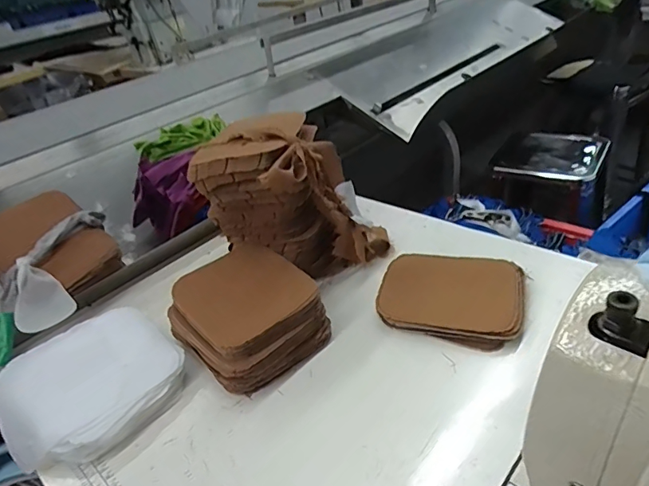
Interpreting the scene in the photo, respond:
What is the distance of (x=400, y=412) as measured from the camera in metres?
0.408

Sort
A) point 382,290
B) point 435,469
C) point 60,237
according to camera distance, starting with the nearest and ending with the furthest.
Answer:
point 435,469 → point 382,290 → point 60,237

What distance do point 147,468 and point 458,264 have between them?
14.78 inches

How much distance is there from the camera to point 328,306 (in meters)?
0.522

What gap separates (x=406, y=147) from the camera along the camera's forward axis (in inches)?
60.94

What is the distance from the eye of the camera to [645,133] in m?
1.947

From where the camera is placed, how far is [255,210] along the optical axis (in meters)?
0.537

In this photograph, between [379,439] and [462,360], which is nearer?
[379,439]

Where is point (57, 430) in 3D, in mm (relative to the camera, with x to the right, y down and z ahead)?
(-234, 165, 401)

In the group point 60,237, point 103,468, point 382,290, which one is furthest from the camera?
point 60,237

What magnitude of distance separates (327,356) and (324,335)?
0.022 metres

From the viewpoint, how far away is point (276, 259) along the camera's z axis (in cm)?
52.1

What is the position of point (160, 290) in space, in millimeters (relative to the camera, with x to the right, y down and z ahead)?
(-217, 63, 605)

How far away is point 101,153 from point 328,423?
77.3cm

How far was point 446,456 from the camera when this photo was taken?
363 millimetres

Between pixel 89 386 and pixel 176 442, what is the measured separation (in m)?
0.105

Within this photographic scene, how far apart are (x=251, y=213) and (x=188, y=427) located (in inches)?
9.51

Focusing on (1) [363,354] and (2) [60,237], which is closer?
(1) [363,354]

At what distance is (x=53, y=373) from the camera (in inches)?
18.19

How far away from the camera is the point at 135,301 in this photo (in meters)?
0.576

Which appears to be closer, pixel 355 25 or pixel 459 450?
pixel 459 450

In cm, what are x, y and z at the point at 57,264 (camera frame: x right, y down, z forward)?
(-32.8, 2.7, 55.9)

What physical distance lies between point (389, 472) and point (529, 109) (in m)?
1.835
